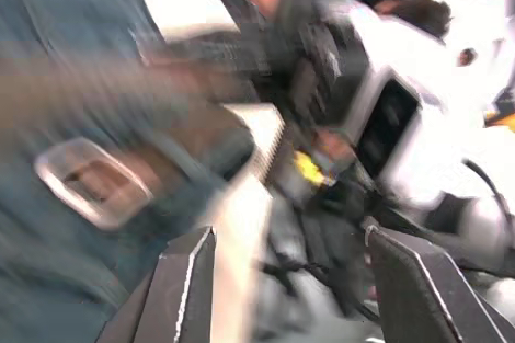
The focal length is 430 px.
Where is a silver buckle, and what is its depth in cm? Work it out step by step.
Pixel: (59, 167)
Opposite edges: (49, 149), (134, 215)
Span in pixels = √((134 - 49)² + (215 - 149)²) = 108 px
Actual span ≈ 5.5 cm
Distance from the camera = focal length × actual span / span in pixels = 430 × 5.5 / 108 = 21.9 cm
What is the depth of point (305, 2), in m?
0.20
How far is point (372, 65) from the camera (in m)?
0.19
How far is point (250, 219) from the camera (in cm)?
40.6
